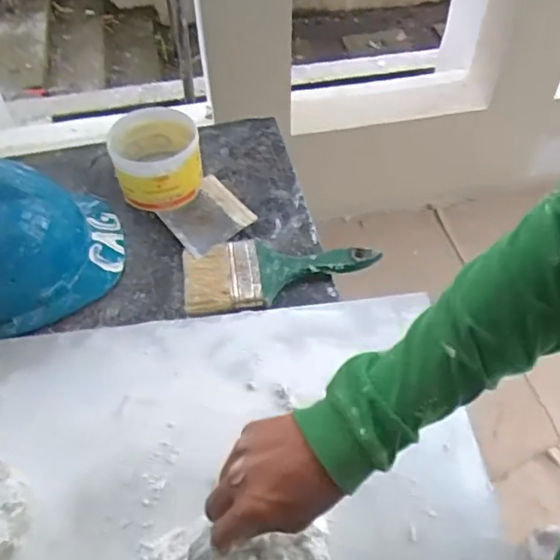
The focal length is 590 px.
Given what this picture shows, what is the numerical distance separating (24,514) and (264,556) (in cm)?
22.9

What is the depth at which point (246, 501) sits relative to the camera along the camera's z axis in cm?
39.7

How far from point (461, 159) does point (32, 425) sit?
1.492 metres

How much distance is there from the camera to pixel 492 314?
0.398m

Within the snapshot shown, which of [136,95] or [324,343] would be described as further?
[136,95]

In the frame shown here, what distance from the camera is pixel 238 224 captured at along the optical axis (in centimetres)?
75.1

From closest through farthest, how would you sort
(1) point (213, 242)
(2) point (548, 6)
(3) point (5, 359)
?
(3) point (5, 359) < (1) point (213, 242) < (2) point (548, 6)

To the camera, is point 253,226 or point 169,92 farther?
point 169,92

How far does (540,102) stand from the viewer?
1.635 m

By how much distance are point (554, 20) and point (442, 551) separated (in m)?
1.544

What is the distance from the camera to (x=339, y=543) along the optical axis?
53.1 centimetres

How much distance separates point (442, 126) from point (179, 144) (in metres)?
1.040

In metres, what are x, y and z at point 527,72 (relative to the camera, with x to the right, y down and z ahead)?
(0.664, -0.558, 1.572)

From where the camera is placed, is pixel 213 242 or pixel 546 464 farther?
pixel 546 464

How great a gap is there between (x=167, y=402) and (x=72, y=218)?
248 mm

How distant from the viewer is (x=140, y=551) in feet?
1.719

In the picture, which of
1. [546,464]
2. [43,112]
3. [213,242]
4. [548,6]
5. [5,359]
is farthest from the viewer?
[43,112]

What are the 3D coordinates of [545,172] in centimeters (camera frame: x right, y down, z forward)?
(84.4, -34.1, 185.6)

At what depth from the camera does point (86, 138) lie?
63.99 inches

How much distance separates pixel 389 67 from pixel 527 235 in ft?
7.230

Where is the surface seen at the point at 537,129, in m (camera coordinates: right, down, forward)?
(0.753, -0.440, 1.712)

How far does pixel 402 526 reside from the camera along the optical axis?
54.3 cm

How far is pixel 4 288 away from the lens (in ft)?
2.095
